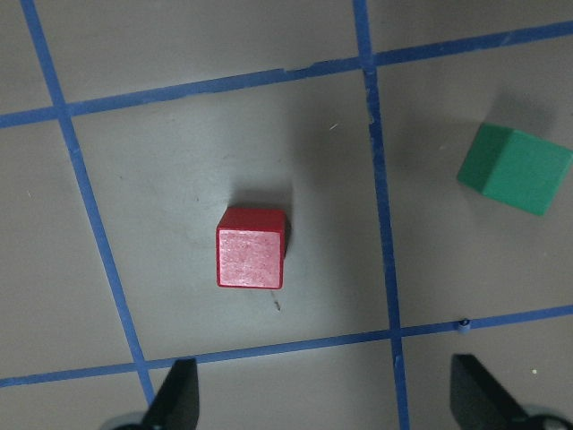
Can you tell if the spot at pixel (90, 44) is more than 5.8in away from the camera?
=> Yes
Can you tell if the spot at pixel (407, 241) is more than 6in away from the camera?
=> Yes
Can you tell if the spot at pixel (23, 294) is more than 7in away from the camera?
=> Yes
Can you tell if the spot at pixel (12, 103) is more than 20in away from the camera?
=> No
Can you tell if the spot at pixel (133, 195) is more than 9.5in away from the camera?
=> Yes
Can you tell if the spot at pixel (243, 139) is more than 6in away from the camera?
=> Yes
